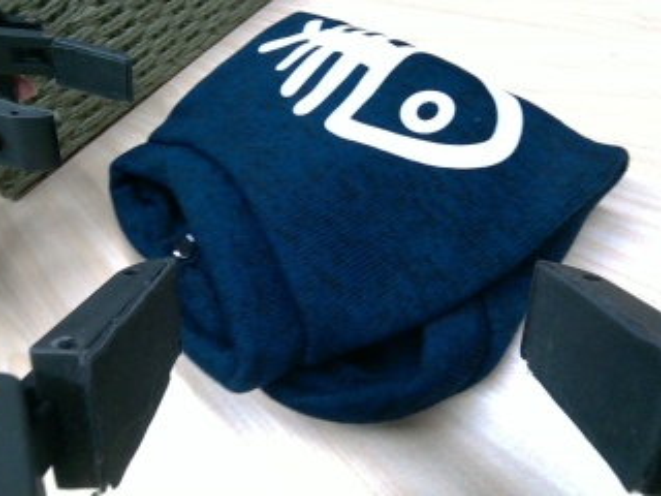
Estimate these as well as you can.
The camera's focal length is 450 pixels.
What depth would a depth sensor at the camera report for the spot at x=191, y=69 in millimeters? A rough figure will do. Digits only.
358
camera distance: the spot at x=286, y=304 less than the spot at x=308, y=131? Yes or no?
yes
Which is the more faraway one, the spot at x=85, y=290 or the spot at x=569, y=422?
spot at x=85, y=290
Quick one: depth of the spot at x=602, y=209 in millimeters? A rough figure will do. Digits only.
187
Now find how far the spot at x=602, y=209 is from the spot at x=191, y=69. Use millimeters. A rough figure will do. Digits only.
310
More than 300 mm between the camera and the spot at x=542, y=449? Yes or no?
no
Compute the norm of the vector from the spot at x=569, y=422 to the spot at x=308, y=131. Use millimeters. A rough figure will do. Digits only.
144
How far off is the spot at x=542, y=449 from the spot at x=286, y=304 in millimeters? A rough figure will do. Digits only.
94
